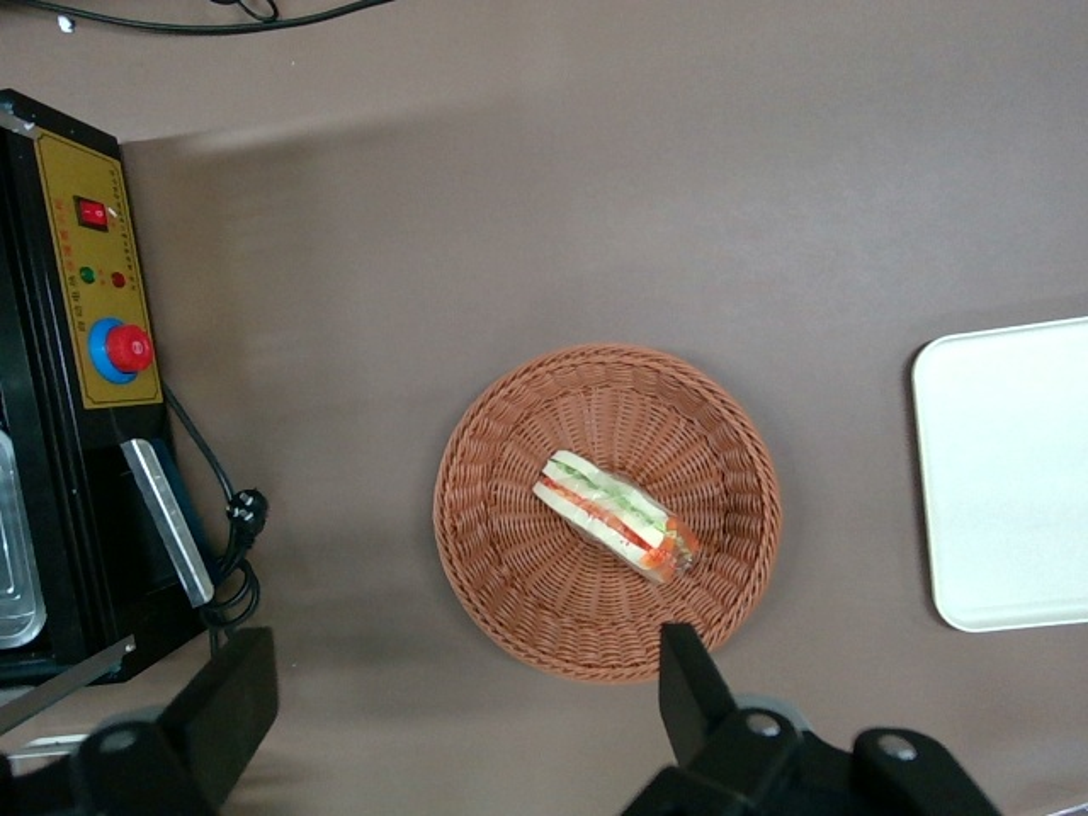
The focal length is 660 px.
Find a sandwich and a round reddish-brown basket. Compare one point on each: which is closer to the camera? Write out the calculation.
Sandwich: at (617, 517), depth: about 50.6 cm
Round reddish-brown basket: at (527, 578), depth: about 61.4 cm
Comparison: 50.6 < 61.4
Closer to the camera: sandwich
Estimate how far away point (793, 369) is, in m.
0.59
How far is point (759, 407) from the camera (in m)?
0.60
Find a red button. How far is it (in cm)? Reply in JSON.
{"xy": [130, 349], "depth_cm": 58.2}
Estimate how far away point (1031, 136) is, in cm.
55.6
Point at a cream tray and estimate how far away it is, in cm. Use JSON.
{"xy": [1003, 476], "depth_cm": 57.6}
